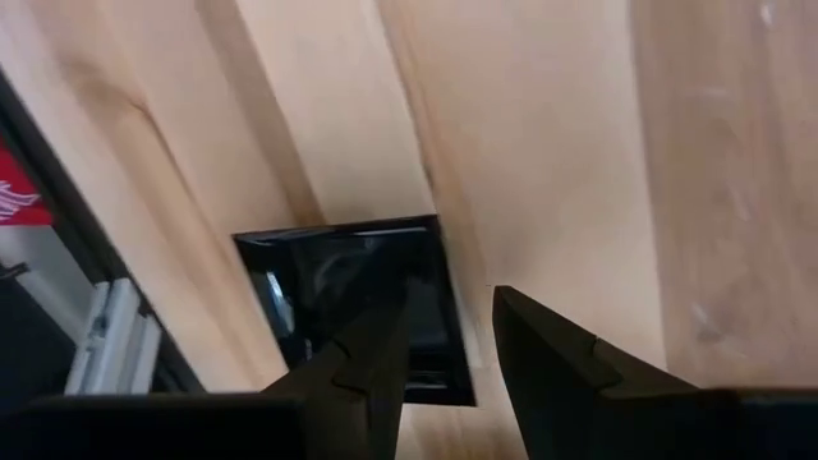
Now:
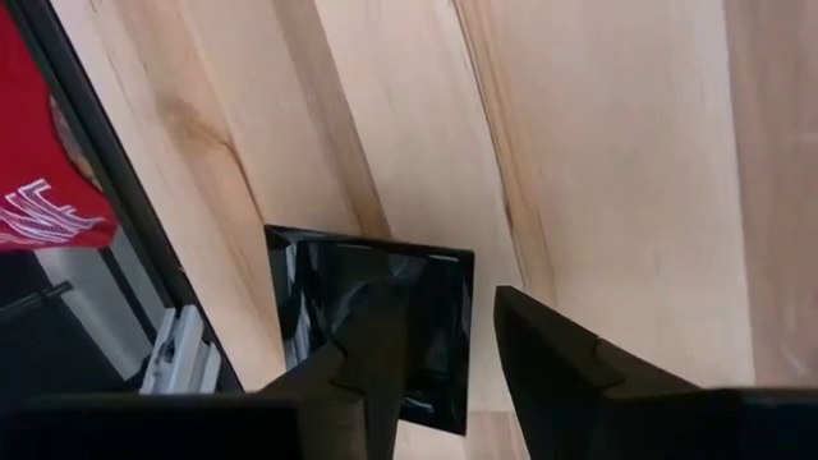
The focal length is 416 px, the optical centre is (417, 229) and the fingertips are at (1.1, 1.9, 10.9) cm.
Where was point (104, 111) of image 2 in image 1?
[4, 72]
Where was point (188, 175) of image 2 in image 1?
[101, 138]
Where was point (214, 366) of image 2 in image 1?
[152, 338]
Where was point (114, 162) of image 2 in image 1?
[21, 127]
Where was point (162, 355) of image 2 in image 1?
[96, 330]
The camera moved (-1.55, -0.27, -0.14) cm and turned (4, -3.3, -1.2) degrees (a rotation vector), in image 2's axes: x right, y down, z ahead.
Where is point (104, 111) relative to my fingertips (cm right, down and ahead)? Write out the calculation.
In image 1: (4, 72)
Lens distortion: small
Corrected for the turn = (4, 72) rotated by (-4, 3.3, 1.2) degrees = (60, 104)
Disparity in x = 60 - 104 = -44 px
Pixels from centre = 60 - 417 = -357 px
Depth = (focal length · move right - pixels from centre · move ahead) / disparity = (416 · (-1.55) - (-357) · (-0.14)) / (-44) = (-644.8 - 49.98) / (-44) = -694.78 / (-44) = 15.8 cm
Right of the camera ≈ -12.1 cm
Down from the camera ≈ -4.5 cm
Offset = (right, down, depth) - fingertips = (-12.1, -4.5, 15.8) - (1.1, 1.9, 10.9) = (-13.2, -6.4, 4.9) cm
Between the fingers? no
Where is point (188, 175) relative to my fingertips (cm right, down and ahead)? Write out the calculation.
In image 1: (101, 138)
Lens distortion: small
Corrected for the turn = (101, 138) rotated by (-4, 3.3, 1.2) degrees = (142, 165)
Disparity in x = 142 - 188 = -46 px
Pixels from centre = 142 - 417 = -275 px
Depth = (focal length · move right - pixels from centre · move ahead) / disparity = (416 · (-1.55) - (-275) · (-0.14)) / (-46) = (-644.8 - 38.5) / (-46) = -683.3 / (-46) = 14.9 cm
Right of the camera = (x - centre x) · depth / focal length = (188 - 417) · 14.9 / 416 = -8.2 cm
Down from the camera = (y - centre y) · depth / focal length = (175 - 229) · 14.9 / 416 = -1.9 cm
Offset = (right, down, depth) - fingertips = (-8.2, -1.9, 14.9) - (1.1, 1.9, 10.9) = (-9.3, -3.8, 4.0) cm
Between the fingers? no
